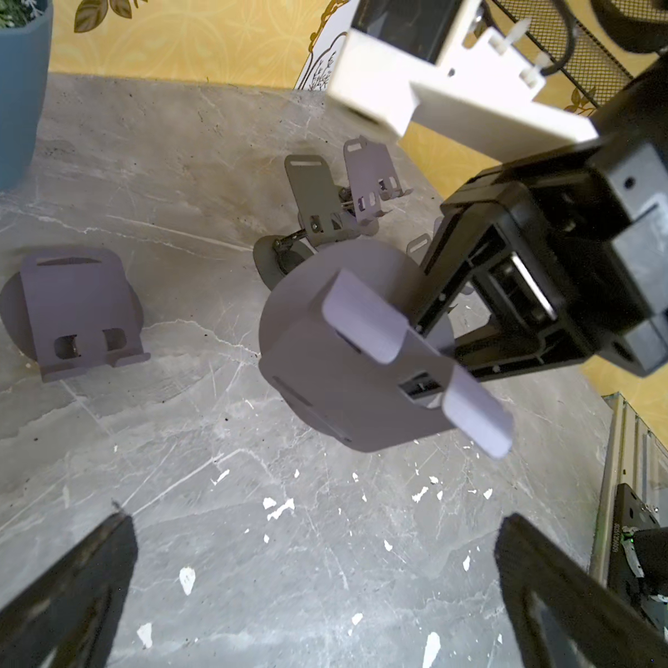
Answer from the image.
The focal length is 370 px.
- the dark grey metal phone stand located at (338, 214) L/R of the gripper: right
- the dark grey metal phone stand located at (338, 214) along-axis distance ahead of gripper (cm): 30.3
